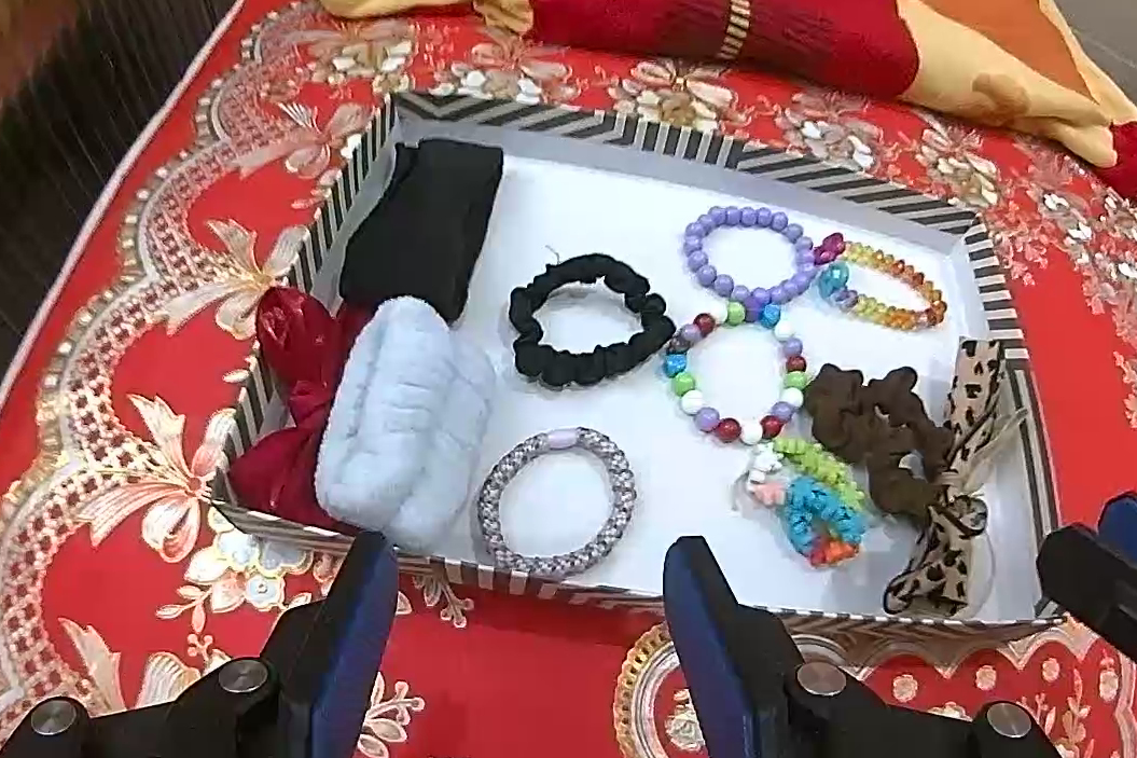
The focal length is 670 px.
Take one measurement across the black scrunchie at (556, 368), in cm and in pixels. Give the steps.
Actual size ≈ 5.4 cm
Edge pixels: (561, 262), (608, 378)
Size in the image = √((608 - 561)² + (378 - 262)²) = 125 px
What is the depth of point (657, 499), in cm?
24.8
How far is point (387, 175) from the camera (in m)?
0.32
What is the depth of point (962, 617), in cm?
22.5
